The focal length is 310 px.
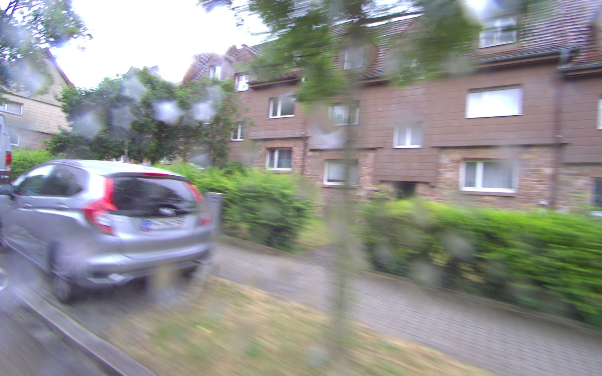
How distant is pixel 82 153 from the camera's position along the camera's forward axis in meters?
11.6

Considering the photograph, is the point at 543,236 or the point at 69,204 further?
the point at 543,236

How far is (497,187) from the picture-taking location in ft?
38.4

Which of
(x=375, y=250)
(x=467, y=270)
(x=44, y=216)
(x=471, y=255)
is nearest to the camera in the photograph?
(x=44, y=216)

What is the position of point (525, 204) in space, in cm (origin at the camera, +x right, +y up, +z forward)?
(782, -26, 1085)

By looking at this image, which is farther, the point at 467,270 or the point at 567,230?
the point at 467,270

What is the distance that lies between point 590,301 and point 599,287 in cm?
23

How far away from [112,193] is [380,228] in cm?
426

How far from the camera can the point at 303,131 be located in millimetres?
15318

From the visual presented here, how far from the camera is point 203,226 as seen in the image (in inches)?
165

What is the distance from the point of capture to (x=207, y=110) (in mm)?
11564

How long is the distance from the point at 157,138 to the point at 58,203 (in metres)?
10.8

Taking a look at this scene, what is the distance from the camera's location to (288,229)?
674 centimetres

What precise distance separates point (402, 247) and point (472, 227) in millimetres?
1152

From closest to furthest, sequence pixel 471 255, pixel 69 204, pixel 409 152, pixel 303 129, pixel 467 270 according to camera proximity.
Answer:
pixel 69 204
pixel 471 255
pixel 467 270
pixel 409 152
pixel 303 129

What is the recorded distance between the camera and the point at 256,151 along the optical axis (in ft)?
56.3

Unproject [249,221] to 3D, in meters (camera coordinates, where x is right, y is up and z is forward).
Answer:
(-1.21, -0.55, 7.11)

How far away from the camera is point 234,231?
8.52 metres

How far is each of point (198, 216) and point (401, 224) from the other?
3.40 meters

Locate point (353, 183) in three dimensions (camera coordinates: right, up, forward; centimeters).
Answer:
(42, 10, 256)

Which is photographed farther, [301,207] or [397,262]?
[301,207]

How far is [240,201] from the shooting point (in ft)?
23.8

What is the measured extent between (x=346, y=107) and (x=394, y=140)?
11423 millimetres
